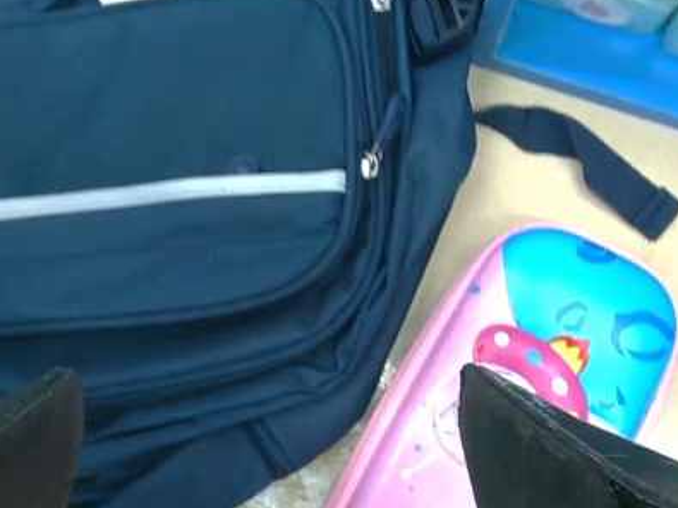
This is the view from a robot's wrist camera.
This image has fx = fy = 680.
- How far into the scene is the surface at (x=289, y=133), counting from the camera (centimeters)?
- approx. 31.0 cm
- The surface at (x=108, y=438) nearer to the lens than the surface at (x=653, y=194)?
- yep
- Is the surface at (x=630, y=40) more in the foreground than the surface at (x=653, y=498)?
- nope
- is the camera less than 40 cm away from the surface at (x=397, y=301)
- yep
- Guess how far the surface at (x=538, y=313) is from the lens. Report lengths in centimeters.
- approx. 29.6 cm
- Give me the direct distance from the surface at (x=630, y=40) to the surface at (x=653, y=498). Report lengths in centimeters.
- approx. 33.3 cm
- How far is the surface at (x=653, y=194) to the surface at (x=289, y=133) (centimeters)?
- approx. 18.3 cm
